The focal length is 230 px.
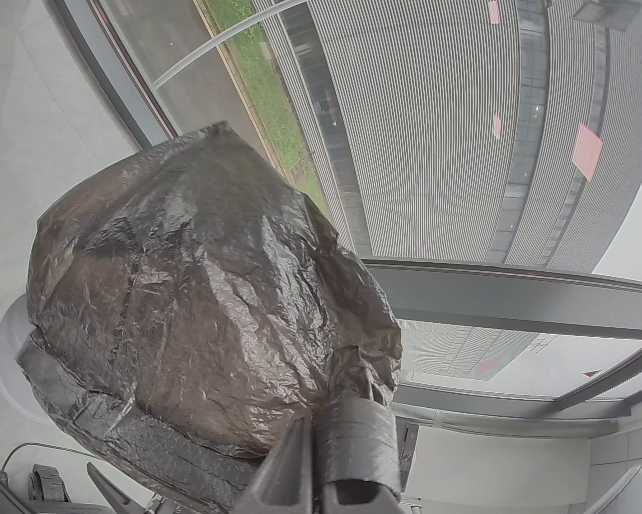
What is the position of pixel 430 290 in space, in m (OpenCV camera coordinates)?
(0.311, 0.087, 0.626)

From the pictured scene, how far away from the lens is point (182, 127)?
54.5cm

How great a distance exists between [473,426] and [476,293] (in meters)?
1.919

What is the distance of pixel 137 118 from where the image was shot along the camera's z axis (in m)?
0.453

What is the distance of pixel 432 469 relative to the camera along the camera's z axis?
4.396 ft

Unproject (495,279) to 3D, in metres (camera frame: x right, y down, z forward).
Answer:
(0.505, 0.050, 0.584)

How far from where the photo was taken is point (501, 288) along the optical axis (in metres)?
0.562

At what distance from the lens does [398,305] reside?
2.059 feet

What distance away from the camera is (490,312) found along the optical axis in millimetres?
529

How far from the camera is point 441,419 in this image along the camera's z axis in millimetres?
1623

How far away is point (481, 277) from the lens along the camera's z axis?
60.2 centimetres

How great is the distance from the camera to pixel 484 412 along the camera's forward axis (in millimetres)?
1403

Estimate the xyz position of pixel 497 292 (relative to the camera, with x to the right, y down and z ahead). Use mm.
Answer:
(493, 83, 559)
